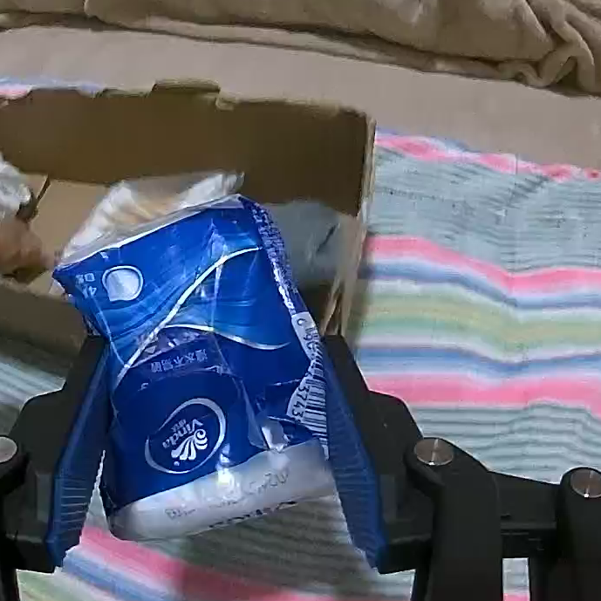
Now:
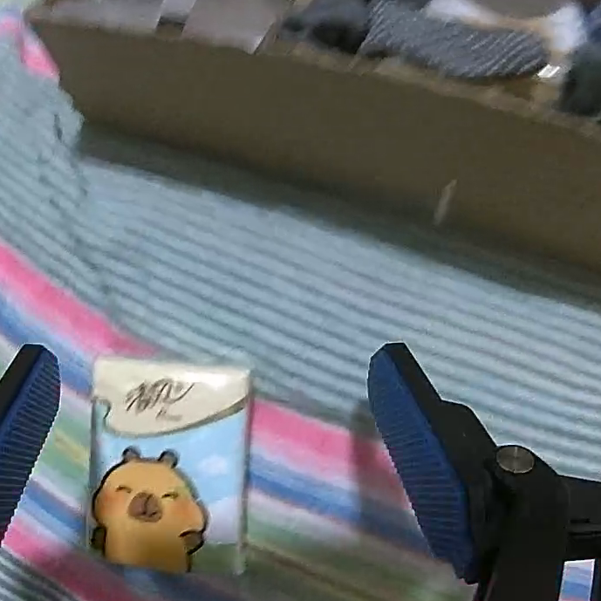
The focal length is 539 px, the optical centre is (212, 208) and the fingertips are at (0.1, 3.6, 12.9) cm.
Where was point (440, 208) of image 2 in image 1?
[78, 348]
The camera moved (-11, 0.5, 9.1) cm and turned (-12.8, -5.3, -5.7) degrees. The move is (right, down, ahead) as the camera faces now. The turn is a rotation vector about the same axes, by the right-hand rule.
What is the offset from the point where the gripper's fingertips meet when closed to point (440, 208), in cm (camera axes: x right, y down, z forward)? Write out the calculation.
Match in image 1: (78, 348)
Lens distortion: too large to triangulate
Estimated depth ≈ 15.8 cm
Right of the camera ≈ 7.1 cm
Down from the camera ≈ 0.0 cm
Offset = (right, down, depth) - fingertips = (7.1, 0.0, 15.8) - (0.1, 3.6, 12.9) = (7.0, -3.6, 2.9) cm
If I closed now, would that point be between the fingertips? no
